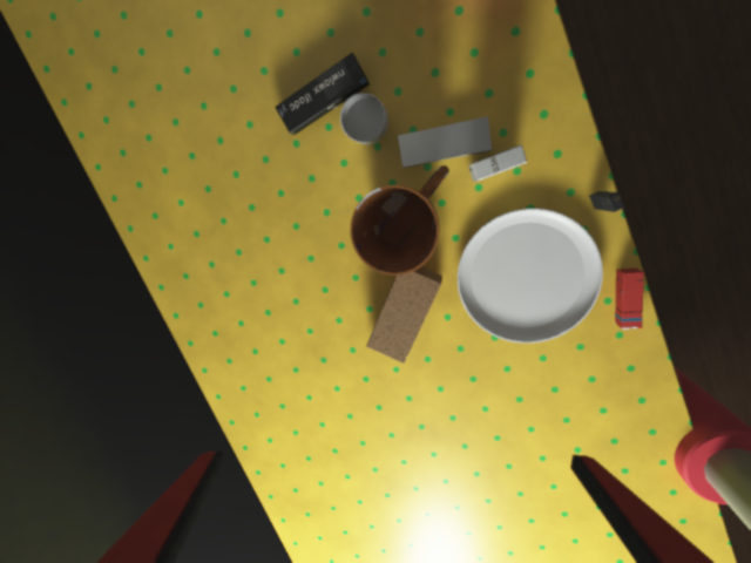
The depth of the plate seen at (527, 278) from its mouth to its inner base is 9 mm.
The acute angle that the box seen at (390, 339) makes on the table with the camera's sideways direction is 68 deg.
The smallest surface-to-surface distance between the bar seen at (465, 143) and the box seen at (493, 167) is 7 mm.
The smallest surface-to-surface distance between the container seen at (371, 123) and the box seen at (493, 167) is 93 mm.
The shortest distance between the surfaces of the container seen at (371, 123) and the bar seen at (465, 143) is 15 mm.
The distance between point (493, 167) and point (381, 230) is 139 mm.
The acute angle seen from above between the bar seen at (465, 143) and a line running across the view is 10 deg.
